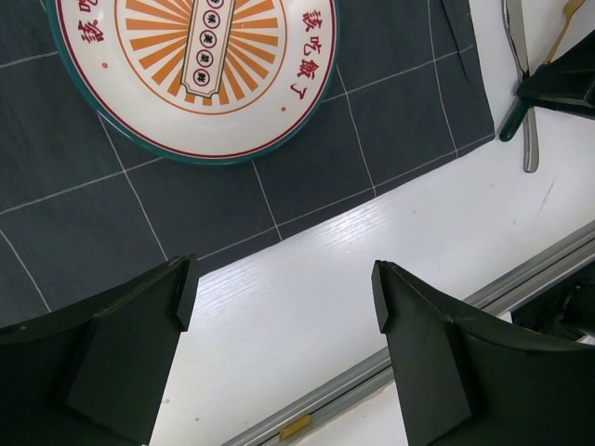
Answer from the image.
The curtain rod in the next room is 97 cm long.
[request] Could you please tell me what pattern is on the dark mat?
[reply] Light grid lines
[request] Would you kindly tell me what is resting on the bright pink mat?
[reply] The mat is dark grey; a plate
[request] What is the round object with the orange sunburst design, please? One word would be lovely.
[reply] Plate
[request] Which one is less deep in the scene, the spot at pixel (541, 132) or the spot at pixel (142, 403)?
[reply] The spot at pixel (142, 403).
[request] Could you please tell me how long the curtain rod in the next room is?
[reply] The curtain rod in the next room is 97 cm long.
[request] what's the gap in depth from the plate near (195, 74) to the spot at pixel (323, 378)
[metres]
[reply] 0.124 metres.
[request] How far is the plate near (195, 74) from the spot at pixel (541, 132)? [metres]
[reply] 0.370 metres.
